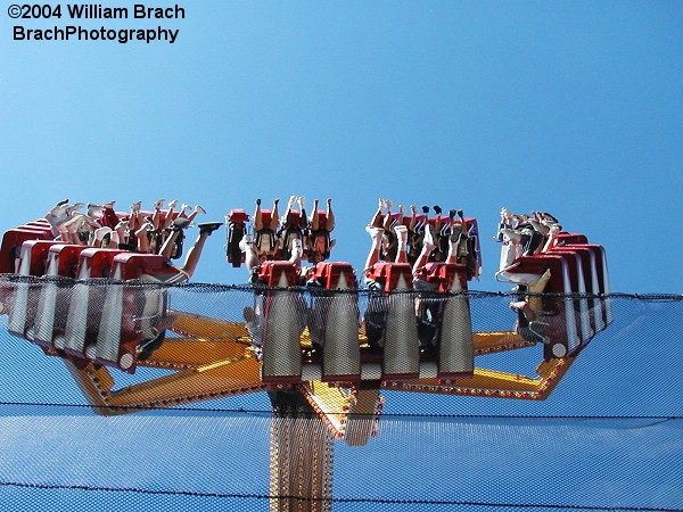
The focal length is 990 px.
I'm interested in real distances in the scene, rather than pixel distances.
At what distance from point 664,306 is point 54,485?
3681 millimetres

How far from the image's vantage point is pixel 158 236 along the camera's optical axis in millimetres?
13336

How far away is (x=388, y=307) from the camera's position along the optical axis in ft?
20.5

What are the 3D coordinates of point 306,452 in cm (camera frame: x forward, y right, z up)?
(609, -21, -120)

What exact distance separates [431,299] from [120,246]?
5.92 metres

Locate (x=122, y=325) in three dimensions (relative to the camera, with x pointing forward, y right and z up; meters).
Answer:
(6.27, -1.38, -0.44)

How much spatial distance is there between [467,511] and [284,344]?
6.79 ft

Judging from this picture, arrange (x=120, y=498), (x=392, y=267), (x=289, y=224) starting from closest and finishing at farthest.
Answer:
(x=120, y=498) < (x=392, y=267) < (x=289, y=224)

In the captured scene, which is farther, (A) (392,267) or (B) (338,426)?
(A) (392,267)

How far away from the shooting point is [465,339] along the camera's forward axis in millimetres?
6758

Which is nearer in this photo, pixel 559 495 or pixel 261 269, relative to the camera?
pixel 559 495

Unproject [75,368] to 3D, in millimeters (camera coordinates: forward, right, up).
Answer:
(6156, -1646, -694)

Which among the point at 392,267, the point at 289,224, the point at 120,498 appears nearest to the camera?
the point at 120,498

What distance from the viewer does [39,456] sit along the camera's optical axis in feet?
17.8

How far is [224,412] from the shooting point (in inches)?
224

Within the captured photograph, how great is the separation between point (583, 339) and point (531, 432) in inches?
28.6

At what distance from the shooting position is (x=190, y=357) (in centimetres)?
736

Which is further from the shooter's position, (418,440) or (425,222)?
(425,222)

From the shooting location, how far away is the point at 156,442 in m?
5.51

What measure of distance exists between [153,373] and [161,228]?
22.7 feet

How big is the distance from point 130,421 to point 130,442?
158 millimetres

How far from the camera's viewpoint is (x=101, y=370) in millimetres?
6332

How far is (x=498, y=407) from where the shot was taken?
588cm
